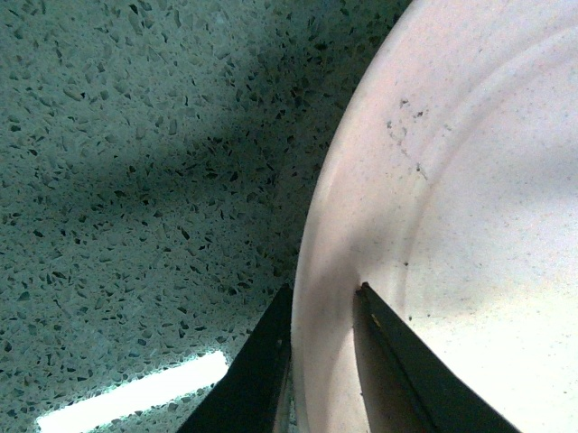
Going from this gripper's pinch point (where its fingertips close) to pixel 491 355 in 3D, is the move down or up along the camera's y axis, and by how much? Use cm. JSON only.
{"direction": "down", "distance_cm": 2.1}

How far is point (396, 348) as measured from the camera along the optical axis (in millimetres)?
73

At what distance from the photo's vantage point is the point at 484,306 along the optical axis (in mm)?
111

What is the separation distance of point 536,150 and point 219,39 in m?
0.095

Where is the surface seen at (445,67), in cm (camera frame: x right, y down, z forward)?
(3.9, -3.8, 8.8)

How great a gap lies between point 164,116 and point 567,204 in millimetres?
120

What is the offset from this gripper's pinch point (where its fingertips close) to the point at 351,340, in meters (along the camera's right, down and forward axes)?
(0.009, 0.013, 0.001)

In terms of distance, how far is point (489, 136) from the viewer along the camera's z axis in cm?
10.2

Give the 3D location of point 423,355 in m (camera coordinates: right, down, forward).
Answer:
(0.027, 0.027, 0.071)

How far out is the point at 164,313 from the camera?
0.331 ft

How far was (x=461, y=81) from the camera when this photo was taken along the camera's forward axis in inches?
3.67

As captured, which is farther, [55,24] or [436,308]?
[436,308]

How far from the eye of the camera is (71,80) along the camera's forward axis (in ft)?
0.286

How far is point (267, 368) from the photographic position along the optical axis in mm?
67

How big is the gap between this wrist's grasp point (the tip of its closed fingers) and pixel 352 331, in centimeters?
1.4

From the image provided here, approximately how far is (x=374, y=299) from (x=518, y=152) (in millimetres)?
62

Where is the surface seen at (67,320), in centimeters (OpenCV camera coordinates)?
(-6.1, 2.7, 9.8)

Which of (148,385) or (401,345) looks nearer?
(401,345)

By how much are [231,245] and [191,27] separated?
5.7 centimetres

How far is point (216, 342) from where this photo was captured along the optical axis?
10.5 cm

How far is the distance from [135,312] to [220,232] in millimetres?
33

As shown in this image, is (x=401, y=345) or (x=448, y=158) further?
(x=448, y=158)

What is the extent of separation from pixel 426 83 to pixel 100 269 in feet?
0.319

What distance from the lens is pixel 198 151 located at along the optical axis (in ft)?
0.312

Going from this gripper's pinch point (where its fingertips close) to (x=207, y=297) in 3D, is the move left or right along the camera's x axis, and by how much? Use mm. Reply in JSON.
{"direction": "left", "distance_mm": 32}
